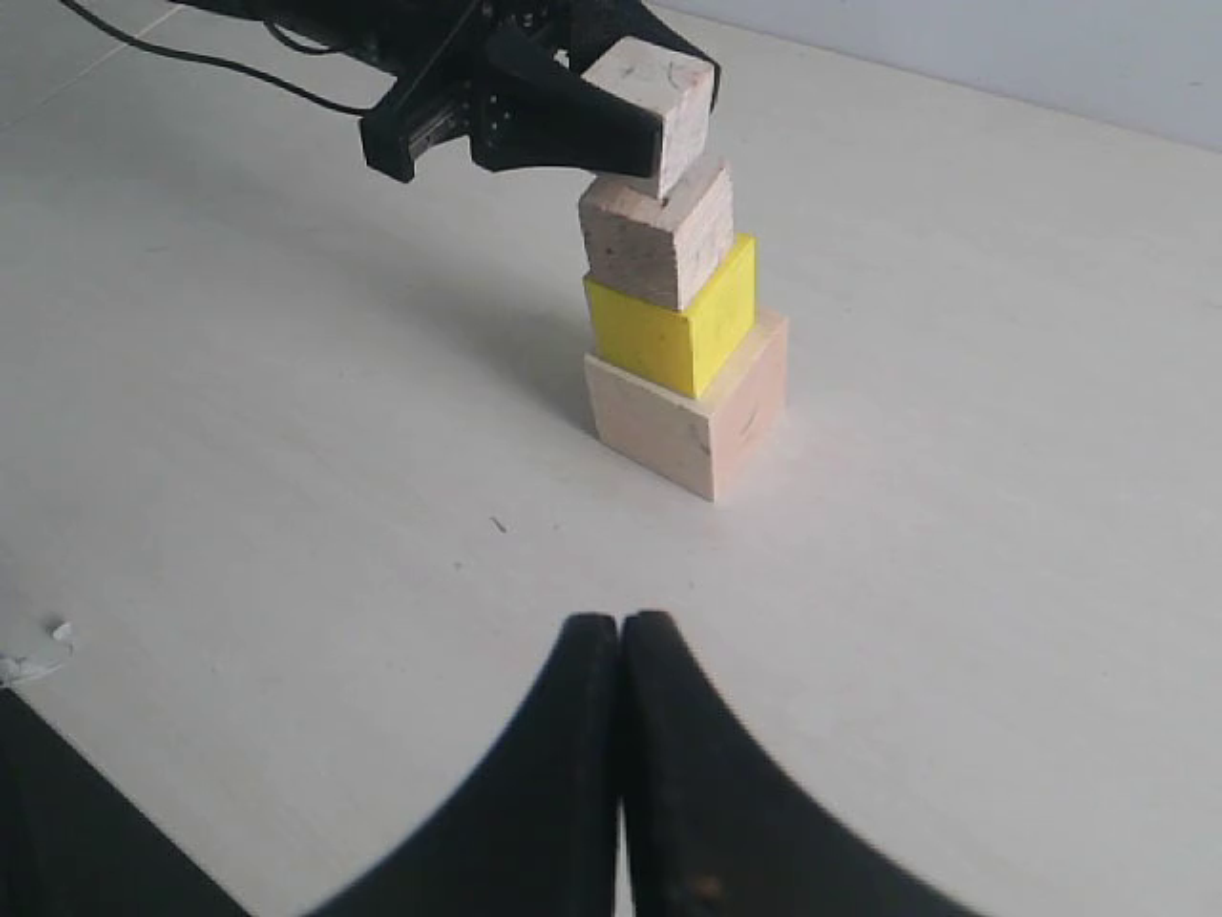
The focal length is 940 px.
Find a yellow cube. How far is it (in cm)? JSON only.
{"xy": [673, 348], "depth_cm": 44.4}
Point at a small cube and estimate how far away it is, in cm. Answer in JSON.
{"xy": [697, 440], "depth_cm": 48.1}
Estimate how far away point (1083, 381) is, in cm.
53.9
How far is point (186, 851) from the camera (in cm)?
44.7
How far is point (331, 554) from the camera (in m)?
0.534
